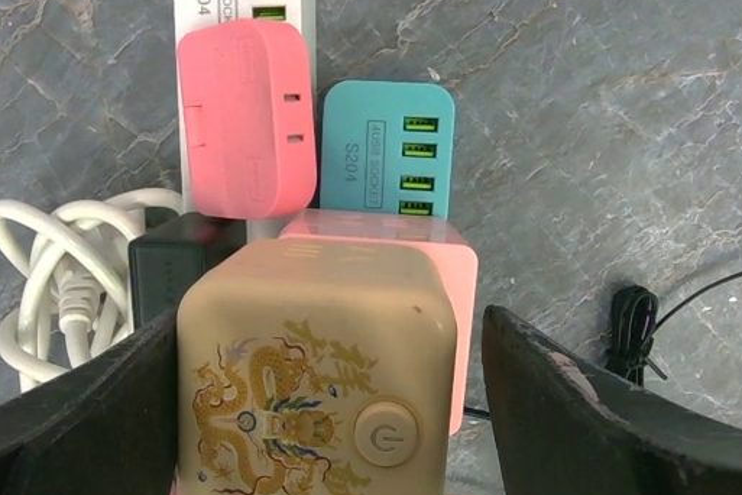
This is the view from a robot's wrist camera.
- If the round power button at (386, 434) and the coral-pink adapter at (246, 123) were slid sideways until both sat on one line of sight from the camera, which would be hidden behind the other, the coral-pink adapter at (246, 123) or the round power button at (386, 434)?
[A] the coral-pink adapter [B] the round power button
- [A]
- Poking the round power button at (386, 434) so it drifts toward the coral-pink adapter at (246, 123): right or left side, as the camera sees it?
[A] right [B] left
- [A]
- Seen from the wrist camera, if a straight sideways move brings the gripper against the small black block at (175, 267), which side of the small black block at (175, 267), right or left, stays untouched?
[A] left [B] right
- [A]
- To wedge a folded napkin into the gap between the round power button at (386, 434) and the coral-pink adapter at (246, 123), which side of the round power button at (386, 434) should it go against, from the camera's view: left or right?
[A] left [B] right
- [A]
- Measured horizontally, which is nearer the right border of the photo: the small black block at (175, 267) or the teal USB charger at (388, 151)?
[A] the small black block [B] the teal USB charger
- [B]
